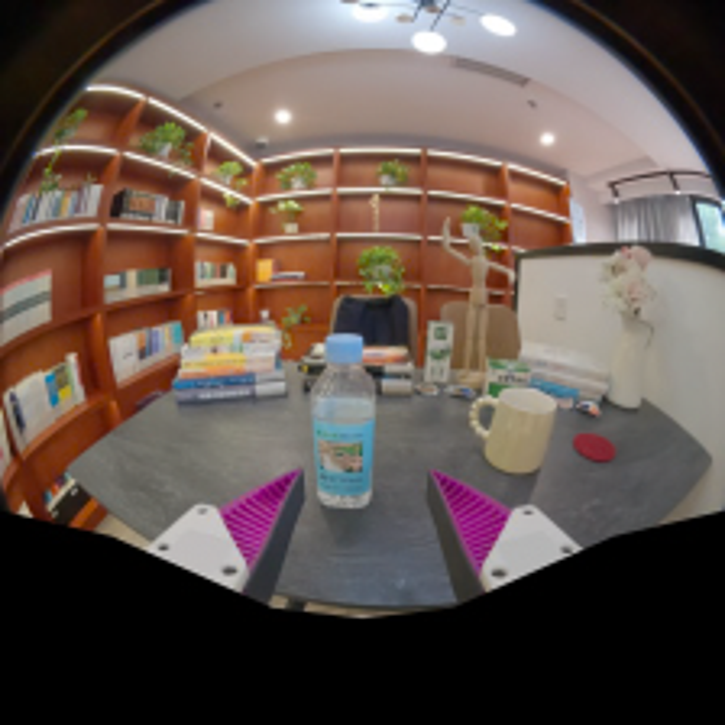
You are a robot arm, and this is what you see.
To bring the bottle at pixel (344, 399) into the middle of the view after focusing on the red lid at pixel (593, 448), should I tell the operator to pan right or left?
Left.
If the goal is to get the red lid at pixel (593, 448) nearer the photo's vertical midline, should I tap its left or right side?
Right.
